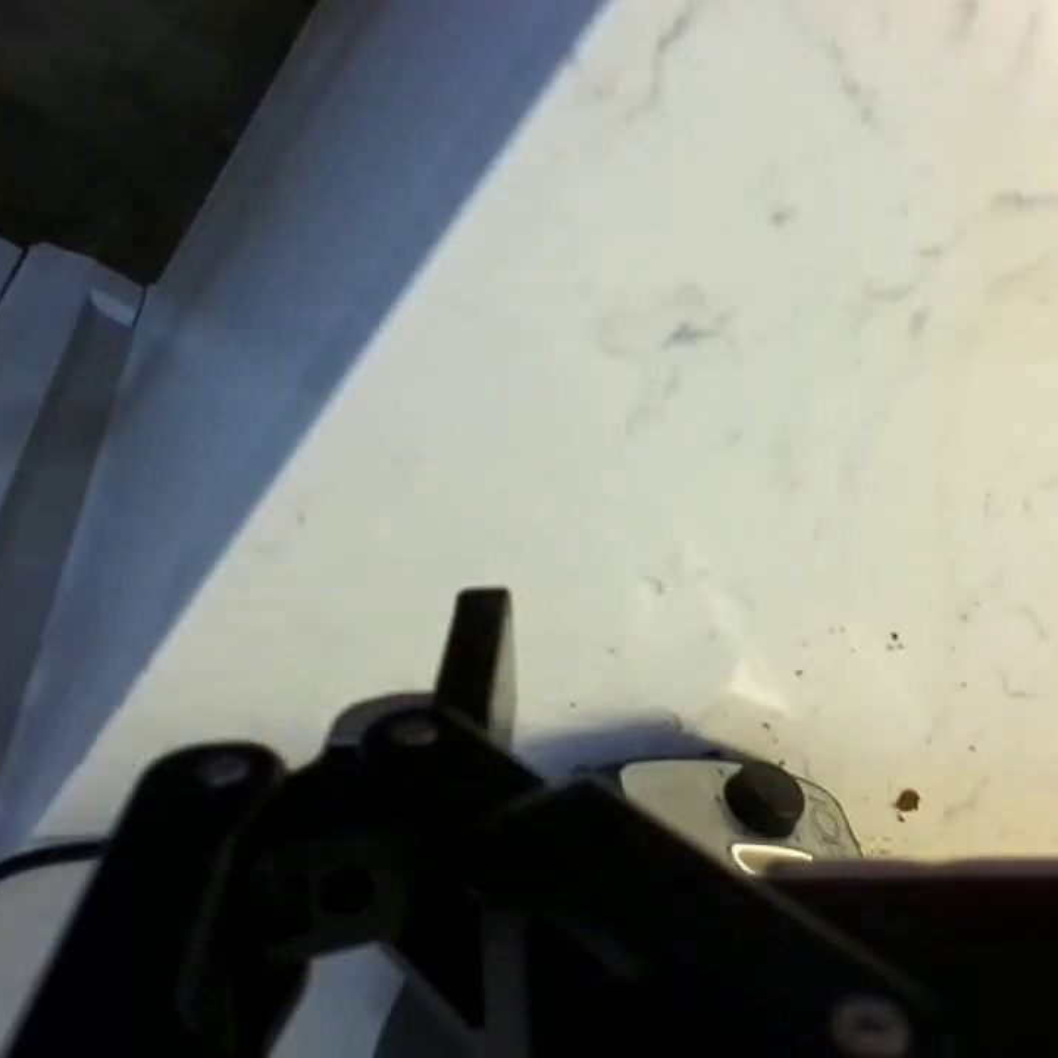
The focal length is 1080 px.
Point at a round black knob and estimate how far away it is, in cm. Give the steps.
Location: (761, 791)
Opposite edges: (733, 774), (796, 822)
Span in pixels = √((796 - 733)² + (822 - 774)²) = 79 px
Real span ≈ 2.8 cm
Depth = focal length · real span / span in pixels = 1080 · 2.8 / 79 = 38.3 cm
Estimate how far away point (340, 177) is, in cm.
45.4
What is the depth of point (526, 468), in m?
0.34
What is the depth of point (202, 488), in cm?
40.0
